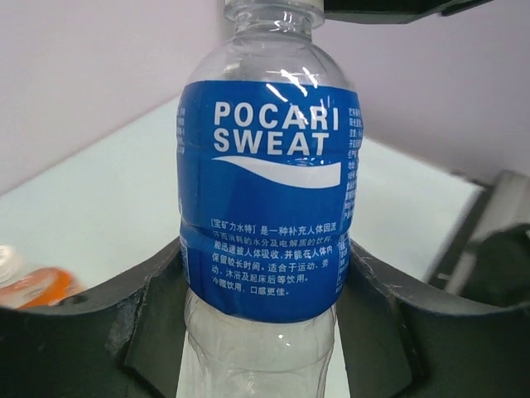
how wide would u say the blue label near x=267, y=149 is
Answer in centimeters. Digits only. 5.7
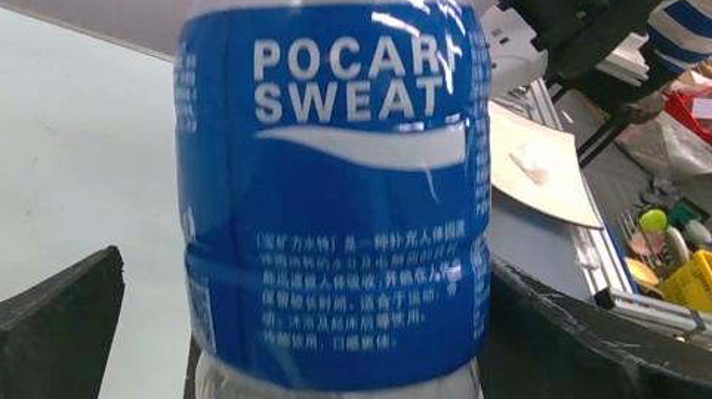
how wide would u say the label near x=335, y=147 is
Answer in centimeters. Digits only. 6.0
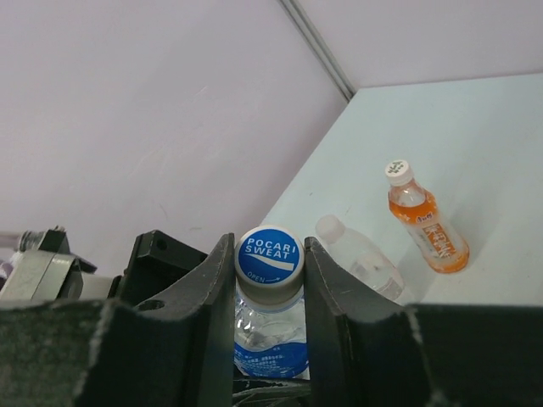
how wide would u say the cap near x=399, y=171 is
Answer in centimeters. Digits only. 2.7
